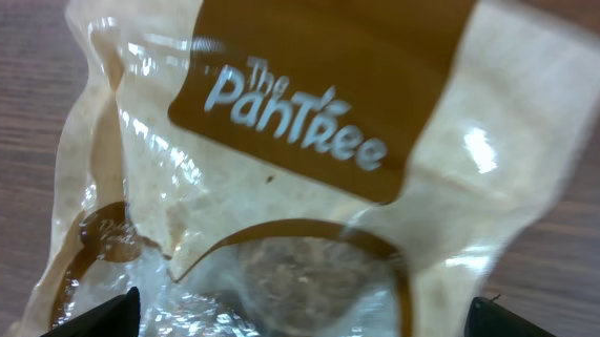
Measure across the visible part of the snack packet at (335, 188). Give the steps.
Actual size ≈ 18.8 cm
Edges: (56, 188), (560, 188)
Size in the image = 560 - 56 = 504 px
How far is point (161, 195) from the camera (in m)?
0.12
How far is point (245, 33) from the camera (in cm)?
11.2
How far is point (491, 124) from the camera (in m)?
0.10
